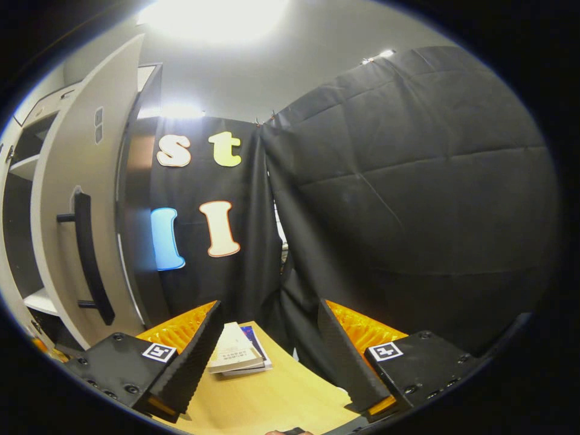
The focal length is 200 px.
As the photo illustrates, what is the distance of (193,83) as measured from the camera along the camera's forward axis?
1370 millimetres

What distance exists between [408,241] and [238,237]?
0.798 metres

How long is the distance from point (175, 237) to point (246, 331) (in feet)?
1.832

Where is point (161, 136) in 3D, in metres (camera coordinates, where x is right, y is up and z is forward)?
(-0.666, 0.495, 0.772)

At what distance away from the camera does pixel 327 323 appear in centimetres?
11.4

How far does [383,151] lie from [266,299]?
38.89 inches

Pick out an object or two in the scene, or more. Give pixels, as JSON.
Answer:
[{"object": "black bar handle", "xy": [85, 241]}]

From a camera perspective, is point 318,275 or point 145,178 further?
point 318,275

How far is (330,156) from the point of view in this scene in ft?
2.432

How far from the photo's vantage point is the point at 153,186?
0.716 meters

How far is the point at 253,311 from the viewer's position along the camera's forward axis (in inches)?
37.30

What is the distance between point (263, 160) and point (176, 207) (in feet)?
2.044

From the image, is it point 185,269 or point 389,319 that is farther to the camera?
point 185,269

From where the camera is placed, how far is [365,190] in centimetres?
62.5

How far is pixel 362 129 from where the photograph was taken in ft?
2.009

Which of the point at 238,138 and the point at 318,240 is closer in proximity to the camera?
the point at 318,240

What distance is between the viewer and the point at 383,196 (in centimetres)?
57.3

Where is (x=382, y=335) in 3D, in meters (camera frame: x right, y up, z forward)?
(0.056, -0.075, 0.083)
